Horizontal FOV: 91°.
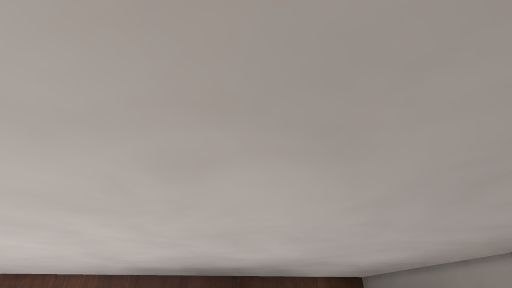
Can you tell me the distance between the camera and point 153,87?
232 mm

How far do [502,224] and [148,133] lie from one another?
2.840 feet

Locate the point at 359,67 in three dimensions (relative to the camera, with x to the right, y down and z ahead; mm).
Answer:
(86, -64, 211)

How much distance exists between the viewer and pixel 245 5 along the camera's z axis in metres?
0.167

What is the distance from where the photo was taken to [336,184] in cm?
42.7

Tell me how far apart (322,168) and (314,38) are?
226 millimetres

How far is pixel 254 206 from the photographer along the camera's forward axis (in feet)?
1.739

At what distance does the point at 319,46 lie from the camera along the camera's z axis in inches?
7.64

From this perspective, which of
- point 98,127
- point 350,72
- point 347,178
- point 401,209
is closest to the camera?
point 350,72

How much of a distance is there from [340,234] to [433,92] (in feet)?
2.021

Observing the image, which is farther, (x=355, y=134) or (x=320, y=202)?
(x=320, y=202)

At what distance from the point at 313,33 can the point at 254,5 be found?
4.8 centimetres

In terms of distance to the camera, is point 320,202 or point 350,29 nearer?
point 350,29

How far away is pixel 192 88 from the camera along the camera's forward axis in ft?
0.765

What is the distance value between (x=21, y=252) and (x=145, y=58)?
1360mm

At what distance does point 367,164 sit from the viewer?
0.363 m

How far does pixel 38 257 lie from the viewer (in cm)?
120.3

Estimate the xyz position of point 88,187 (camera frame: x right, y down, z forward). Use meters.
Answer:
(-0.292, 0.076, 0.442)

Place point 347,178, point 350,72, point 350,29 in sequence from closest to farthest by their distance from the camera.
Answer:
point 350,29 → point 350,72 → point 347,178

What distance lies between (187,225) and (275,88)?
548 mm

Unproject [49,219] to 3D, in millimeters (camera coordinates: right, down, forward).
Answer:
(-507, 185, 622)

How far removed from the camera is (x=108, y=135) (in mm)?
301

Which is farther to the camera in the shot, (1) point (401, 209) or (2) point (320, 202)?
(1) point (401, 209)
